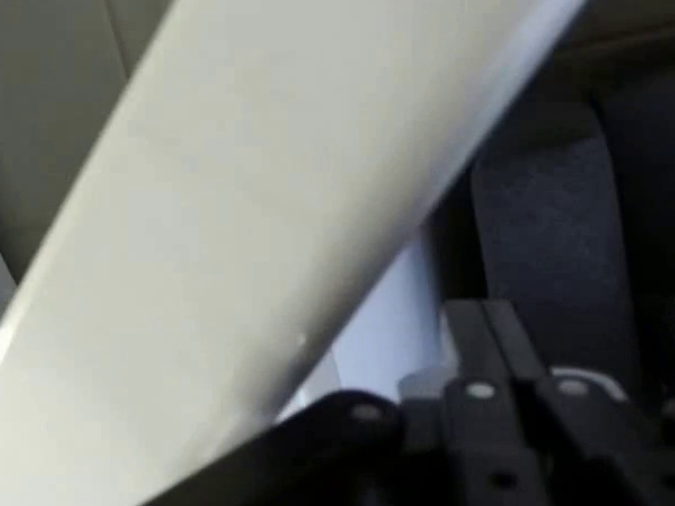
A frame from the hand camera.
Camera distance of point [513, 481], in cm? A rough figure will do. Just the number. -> 10
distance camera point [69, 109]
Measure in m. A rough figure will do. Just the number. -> 0.45
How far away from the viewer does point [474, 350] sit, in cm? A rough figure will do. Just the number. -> 15
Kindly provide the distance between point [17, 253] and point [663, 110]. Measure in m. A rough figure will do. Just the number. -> 0.64
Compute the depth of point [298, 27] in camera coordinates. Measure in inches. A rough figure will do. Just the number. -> 5
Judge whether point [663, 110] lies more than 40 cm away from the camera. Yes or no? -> yes
